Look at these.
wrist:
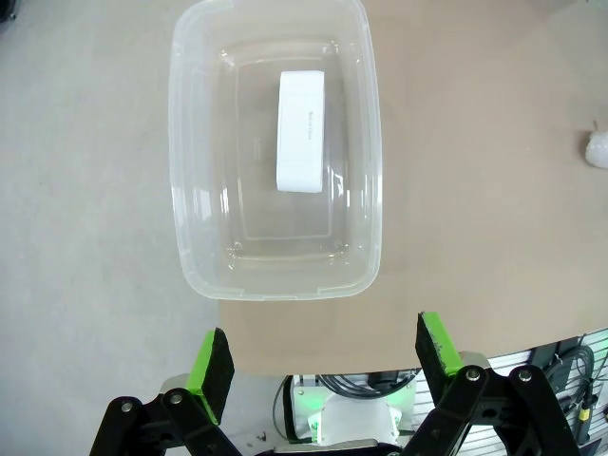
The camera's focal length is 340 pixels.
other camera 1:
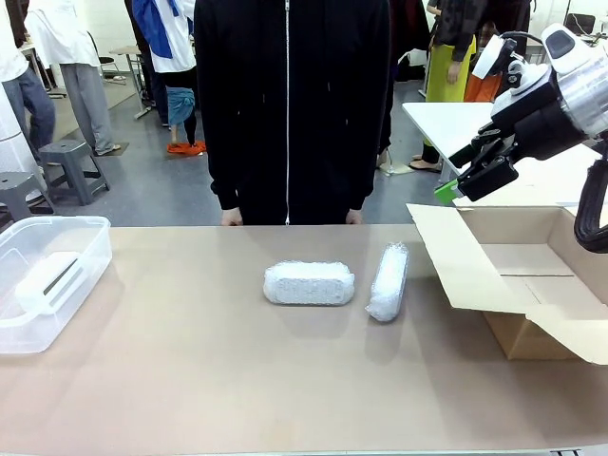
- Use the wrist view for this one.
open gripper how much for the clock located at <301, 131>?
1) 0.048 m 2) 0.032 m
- 1)
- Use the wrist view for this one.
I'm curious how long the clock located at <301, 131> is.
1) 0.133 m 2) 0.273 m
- 1)
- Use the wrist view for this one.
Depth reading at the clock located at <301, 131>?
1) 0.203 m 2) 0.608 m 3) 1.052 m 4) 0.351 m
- 4)
